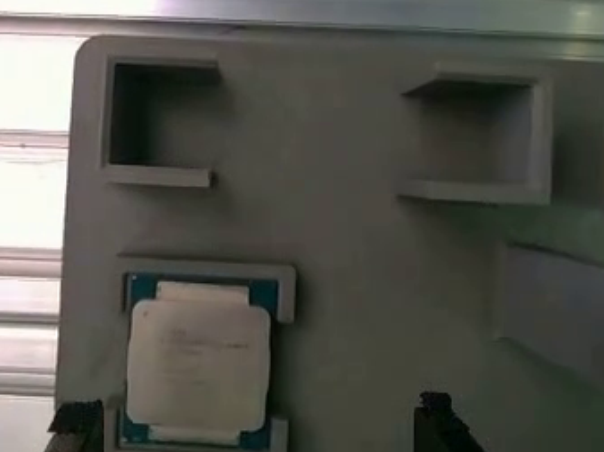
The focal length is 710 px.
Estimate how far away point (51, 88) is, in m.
0.242
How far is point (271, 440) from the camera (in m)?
0.219
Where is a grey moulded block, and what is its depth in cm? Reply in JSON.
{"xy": [483, 117], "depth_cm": 22.9}
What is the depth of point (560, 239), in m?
0.232
